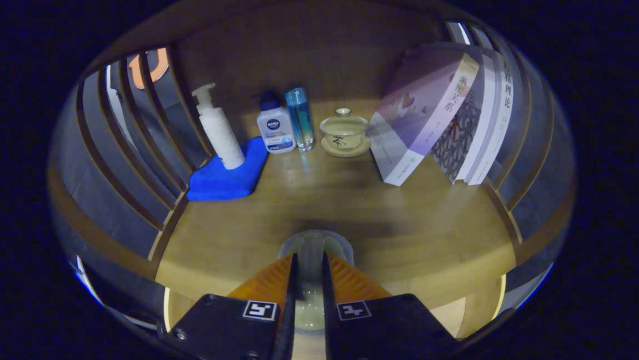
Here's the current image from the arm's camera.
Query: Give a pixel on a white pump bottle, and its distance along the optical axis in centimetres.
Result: (219,128), 24 cm
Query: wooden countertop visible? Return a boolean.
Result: true
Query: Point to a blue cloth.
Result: (226,176)
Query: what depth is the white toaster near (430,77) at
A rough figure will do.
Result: I don't see the white toaster anywhere in the frame.
